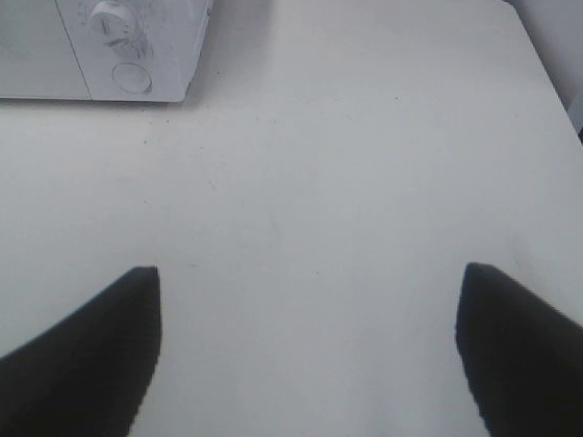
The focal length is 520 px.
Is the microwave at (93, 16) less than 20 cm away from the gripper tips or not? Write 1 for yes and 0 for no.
0
